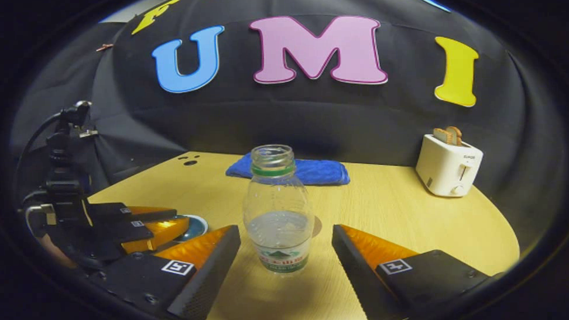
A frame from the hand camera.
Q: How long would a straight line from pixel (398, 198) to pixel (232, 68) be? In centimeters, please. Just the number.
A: 61.1
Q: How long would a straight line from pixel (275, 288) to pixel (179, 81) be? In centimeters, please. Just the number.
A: 68.2
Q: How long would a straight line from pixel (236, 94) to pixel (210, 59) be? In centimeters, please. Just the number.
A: 16.4
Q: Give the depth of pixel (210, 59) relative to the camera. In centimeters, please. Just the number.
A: 47.0
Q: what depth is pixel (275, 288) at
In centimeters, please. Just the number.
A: 18.8
